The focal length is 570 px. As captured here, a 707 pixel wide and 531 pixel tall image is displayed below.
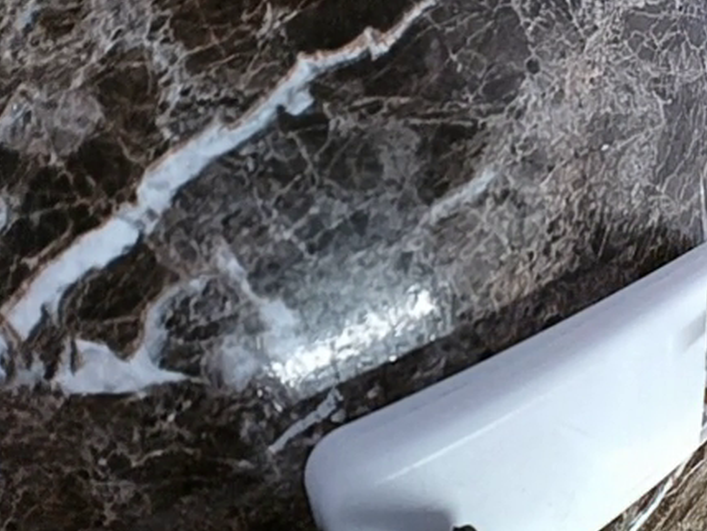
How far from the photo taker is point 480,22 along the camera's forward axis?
0.321ft

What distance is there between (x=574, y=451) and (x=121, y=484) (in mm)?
84

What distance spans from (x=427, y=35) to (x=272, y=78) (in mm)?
30

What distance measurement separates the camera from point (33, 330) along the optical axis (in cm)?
7.4

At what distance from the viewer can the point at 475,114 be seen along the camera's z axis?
0.101 meters

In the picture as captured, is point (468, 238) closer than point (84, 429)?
No

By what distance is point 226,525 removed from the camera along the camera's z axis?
0.093m

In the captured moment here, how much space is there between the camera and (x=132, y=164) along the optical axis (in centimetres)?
7.7

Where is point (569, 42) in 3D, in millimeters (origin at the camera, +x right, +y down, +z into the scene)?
(46, -48, 108)

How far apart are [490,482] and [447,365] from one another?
0.025 meters

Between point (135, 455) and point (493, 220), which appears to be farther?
point (493, 220)

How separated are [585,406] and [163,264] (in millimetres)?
81

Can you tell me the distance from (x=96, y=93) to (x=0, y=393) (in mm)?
47

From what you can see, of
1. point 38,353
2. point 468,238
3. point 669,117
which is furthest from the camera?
point 669,117

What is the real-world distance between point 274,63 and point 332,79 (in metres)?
0.010

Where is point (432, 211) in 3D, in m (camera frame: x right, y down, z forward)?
(0.014, -0.010, 0.100)

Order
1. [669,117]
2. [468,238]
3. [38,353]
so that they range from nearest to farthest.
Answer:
[38,353], [468,238], [669,117]

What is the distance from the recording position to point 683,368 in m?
0.116

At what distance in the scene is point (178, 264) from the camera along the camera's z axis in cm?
8.2

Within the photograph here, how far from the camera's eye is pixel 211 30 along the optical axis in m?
0.078

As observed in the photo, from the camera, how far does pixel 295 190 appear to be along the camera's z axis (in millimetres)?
88

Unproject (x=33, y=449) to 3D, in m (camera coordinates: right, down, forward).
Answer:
(-0.050, 0.029, 0.076)

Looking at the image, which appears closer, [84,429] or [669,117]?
[84,429]
